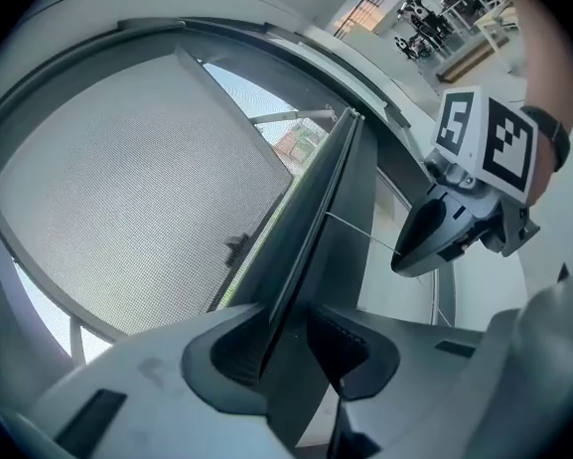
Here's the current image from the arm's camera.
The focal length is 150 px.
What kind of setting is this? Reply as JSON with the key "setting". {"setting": "indoors, by a window"}
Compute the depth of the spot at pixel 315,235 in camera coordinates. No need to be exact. Roughly 13 centimetres.
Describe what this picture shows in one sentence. A wide-angle wrist-camera view shows gripper fingers at a dark window frame with a grey mesh blind, while a second hand-held gripper with black-and-white square markers is on the right.
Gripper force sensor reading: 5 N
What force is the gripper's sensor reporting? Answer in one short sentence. The gripper's force sensor reports 5 N.
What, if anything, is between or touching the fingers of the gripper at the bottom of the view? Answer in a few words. a dark window frame edge
